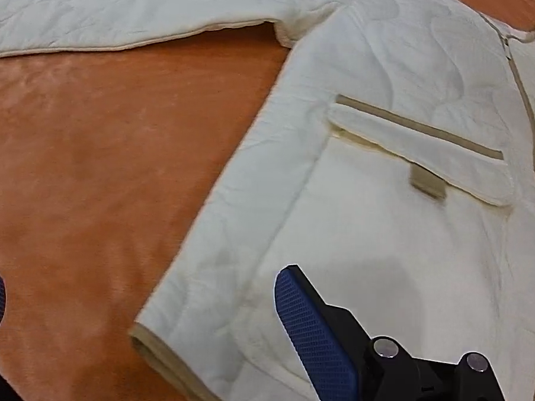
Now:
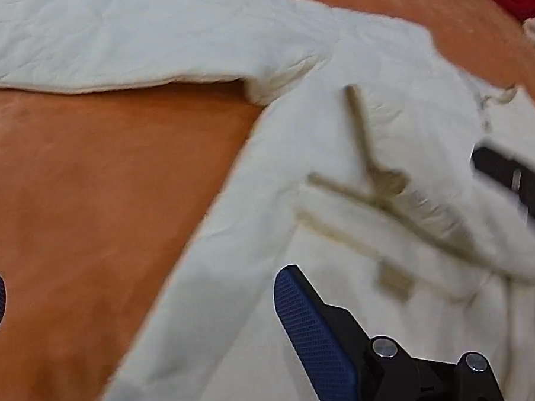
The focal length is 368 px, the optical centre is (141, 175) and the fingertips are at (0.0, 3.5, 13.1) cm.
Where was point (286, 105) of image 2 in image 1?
[311, 42]
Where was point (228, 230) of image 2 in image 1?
[267, 140]
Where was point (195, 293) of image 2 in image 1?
[239, 194]
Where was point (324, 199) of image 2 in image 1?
[353, 114]
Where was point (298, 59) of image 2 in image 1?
[319, 4]
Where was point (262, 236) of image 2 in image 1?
[297, 146]
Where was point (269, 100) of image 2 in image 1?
[296, 41]
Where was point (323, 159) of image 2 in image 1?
[349, 82]
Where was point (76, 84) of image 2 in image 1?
[119, 41]
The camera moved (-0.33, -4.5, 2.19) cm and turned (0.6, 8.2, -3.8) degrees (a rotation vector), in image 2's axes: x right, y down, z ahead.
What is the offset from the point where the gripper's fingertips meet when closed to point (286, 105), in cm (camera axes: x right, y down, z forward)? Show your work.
Match in image 1: (311, 42)
Lens distortion: too large to triangulate
Depth ≈ 25.8 cm
Right of the camera ≈ 10.9 cm
Down from the camera ≈ -5.3 cm
Offset = (right, down, depth) − fingertips = (10.9, -5.3, 25.8) − (0.0, 3.5, 13.1) = (10.9, -8.8, 12.7) cm
Between the fingers? no
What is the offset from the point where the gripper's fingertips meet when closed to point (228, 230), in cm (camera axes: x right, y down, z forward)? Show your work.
Match in image 1: (267, 140)
Lens distortion: small
With the camera's turn undone = (267, 140) rotated by (-0.6, -8.2, 3.8) degrees = (212, 152)
Parallax in y = 152 − 230 = -78 px
Pixels from centre = 152 − 175 = -23 px
Depth = (focal length × move down − pixels from centre × move ahead) / parallax = (368 × (-4.5) − (-23) × 2.19) / (-78) = (-1656 − (-50.37)) / (-78) = -1605.63 / (-78) = 20.6 cm
Right of the camera ≈ 5.1 cm
Down from the camera ≈ 3.1 cm
Offset = (right, down, depth) − fingertips = (5.1, 3.1, 20.6) − (0.0, 3.5, 13.1) = (5.1, -0.4, 7.5) cm
Between the fingers? no
